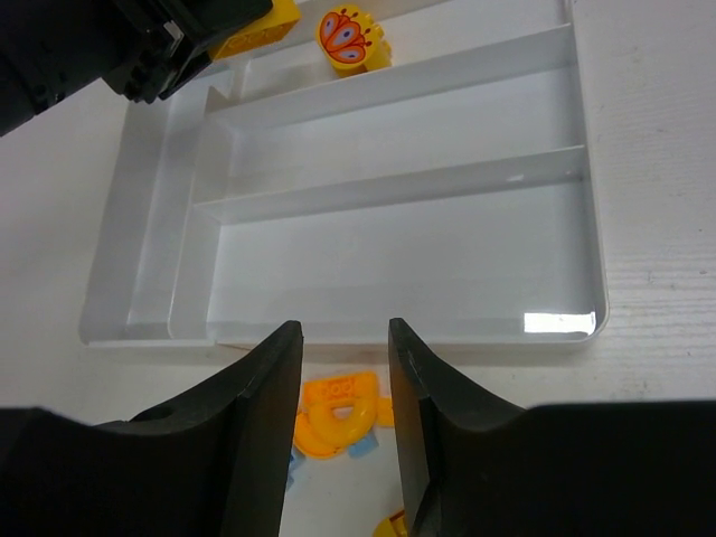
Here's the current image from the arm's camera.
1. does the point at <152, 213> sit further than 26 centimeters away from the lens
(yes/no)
yes
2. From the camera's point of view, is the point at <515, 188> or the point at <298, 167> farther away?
In terms of distance to the camera, between the point at <298, 167> and the point at <515, 188> the larger belongs to the point at <298, 167>.
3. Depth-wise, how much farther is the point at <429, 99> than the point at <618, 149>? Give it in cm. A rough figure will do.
Seen from the camera, the point at <429, 99> lies further off than the point at <618, 149> by about 6 centimeters.
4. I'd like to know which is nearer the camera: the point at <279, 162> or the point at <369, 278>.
From the camera's viewpoint, the closer of the point at <279, 162> and the point at <369, 278> is the point at <369, 278>.
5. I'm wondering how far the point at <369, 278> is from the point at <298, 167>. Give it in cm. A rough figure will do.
Straight-line distance, the point at <298, 167> to the point at <369, 278>: 11 centimeters.
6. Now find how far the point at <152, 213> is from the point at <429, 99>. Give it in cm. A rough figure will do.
The distance separating the point at <429, 99> and the point at <152, 213> is roughly 26 centimeters.
